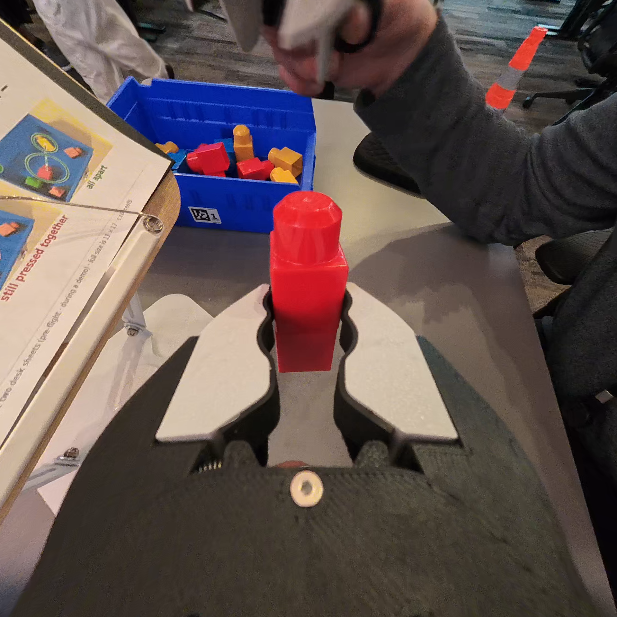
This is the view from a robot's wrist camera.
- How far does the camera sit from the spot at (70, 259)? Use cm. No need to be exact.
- I'd estimate 15 cm.
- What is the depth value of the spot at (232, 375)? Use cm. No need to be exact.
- I'd estimate 8 cm.
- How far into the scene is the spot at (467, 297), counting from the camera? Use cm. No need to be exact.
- 37 cm.
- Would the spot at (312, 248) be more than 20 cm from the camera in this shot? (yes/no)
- No
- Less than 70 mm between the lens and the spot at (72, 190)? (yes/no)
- No
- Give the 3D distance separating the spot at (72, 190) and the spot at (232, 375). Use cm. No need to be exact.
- Somewhere around 17 cm.
